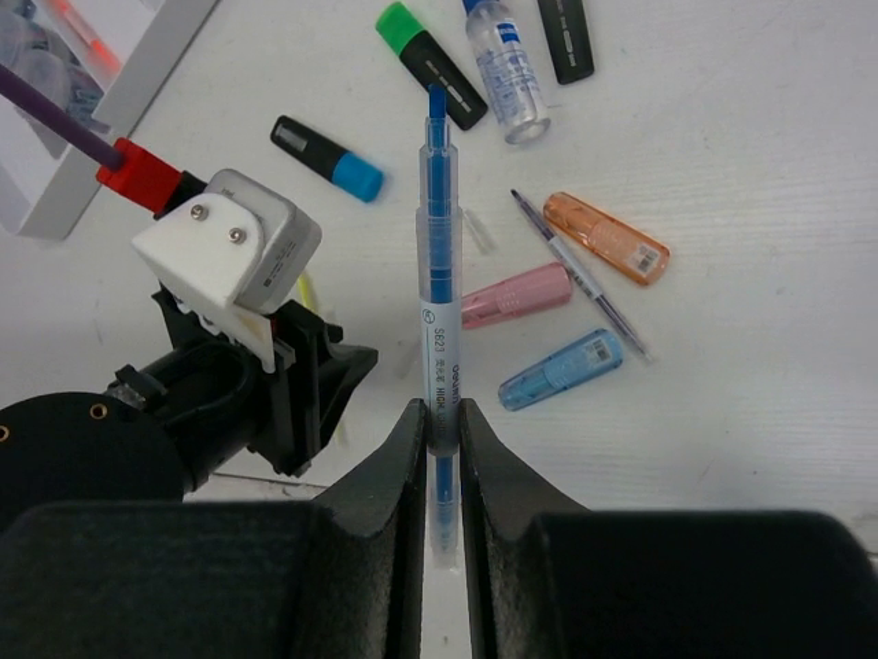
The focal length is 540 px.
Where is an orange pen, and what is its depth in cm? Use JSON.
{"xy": [626, 247], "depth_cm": 32.9}
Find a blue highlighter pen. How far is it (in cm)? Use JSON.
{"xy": [593, 356], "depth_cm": 33.8}
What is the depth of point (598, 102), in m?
0.345
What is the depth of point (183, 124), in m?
0.468
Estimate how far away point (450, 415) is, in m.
0.140
